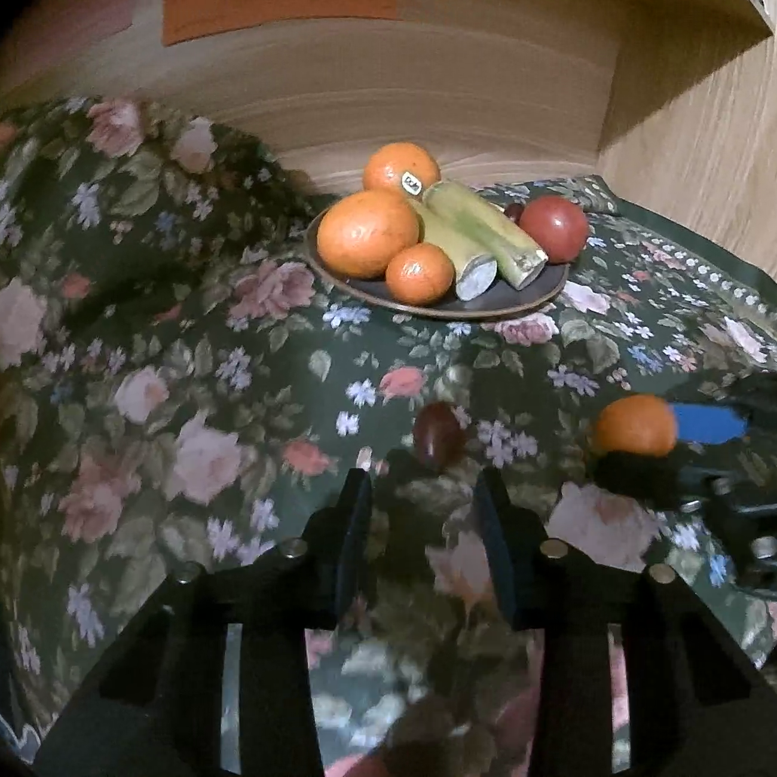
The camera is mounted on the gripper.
Could you tell me whether the small dark red fruit would fit into a gap 9 mm wide?
a) No
b) Yes
-> a
Report the point-to-point distance between the small dark red fruit at pixel (x=437, y=431) and the floral cloth at pixel (x=197, y=382).
a) 130 mm
b) 89 mm
c) 61 mm
-> a
Depth estimate for the small dark red fruit, please.
a) 24 mm
b) 44 mm
c) 80 mm
d) 146 mm
-> d
